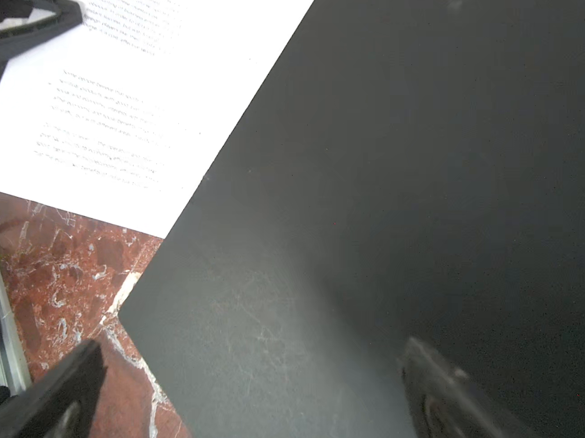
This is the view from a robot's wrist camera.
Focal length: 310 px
How much should the claw move across and up or down to aim at the folder at (483, 142)? [centimetres] Leave out the unit. Use signs: + is right and down.

[+12.0, -3.5]

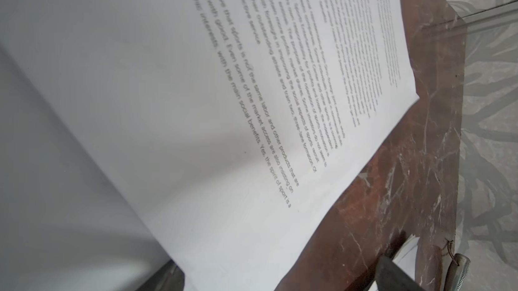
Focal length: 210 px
How much should the claw move across and up or down to aim at the lifted sheet at (206, 108)? [centimetres] Leave out the unit. Use signs: + is right and down.

[-3.2, -5.9]

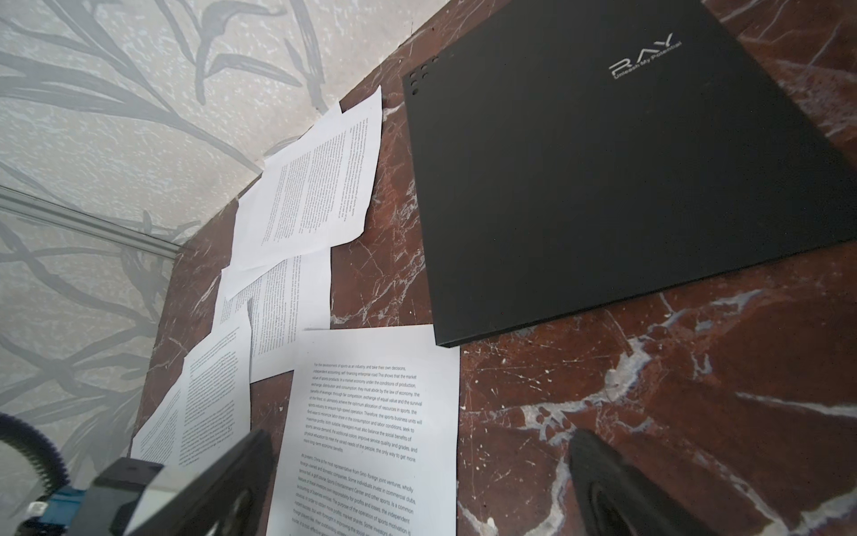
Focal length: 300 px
How much should the claw move across and up or down to aim at the folder at (603, 176)? [centimetres] Leave out the unit. Count right and down as positive.

[+13.3, -4.8]

